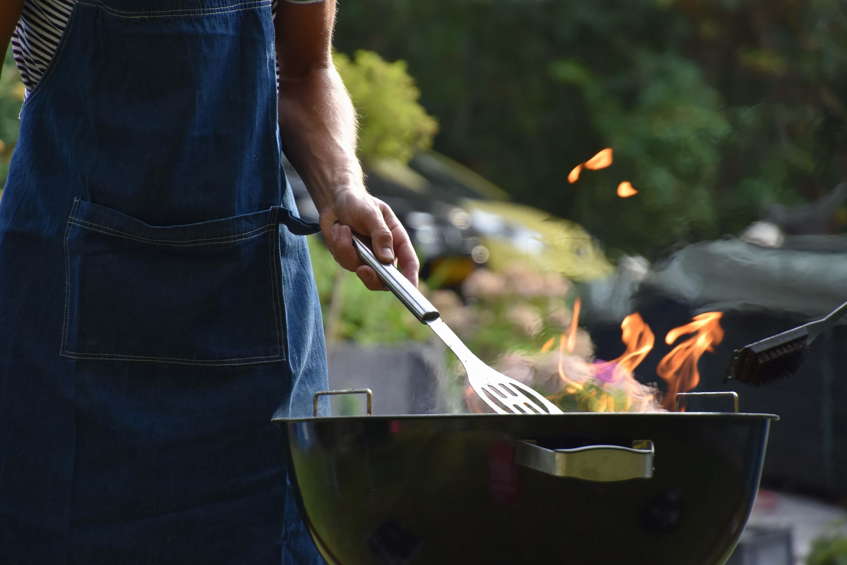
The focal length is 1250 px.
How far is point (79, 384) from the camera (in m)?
1.541
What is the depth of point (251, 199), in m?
1.635
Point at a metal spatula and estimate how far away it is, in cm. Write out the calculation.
Pixel: (475, 368)
Endpoints: (353, 242), (560, 413)
Size in the image = √((560 − 353)² + (413 − 242)²) = 268 px
Actual size ≈ 31.4 cm
Depth = focal length × actual size / size in the image = 1250 × 31.4 / 268 = 146.5 cm
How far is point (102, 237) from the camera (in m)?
1.554
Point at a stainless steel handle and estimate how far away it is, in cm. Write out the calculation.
Pixel: (589, 462)
Endpoints: (515, 458), (652, 463)
Size in the image = √((652 − 515)² + (463 − 458)²) = 137 px
Actual size ≈ 13.7 cm
Depth = focal length × actual size / size in the image = 1250 × 13.7 / 137 = 125.0 cm
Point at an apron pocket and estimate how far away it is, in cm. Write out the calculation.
Pixel: (172, 289)
Endpoints: (65, 282), (280, 297)
Size in the image = √((280 − 65)² + (297 − 282)²) = 216 px
Actual size ≈ 27.1 cm
Depth = focal length × actual size / size in the image = 1250 × 27.1 / 216 = 156.8 cm
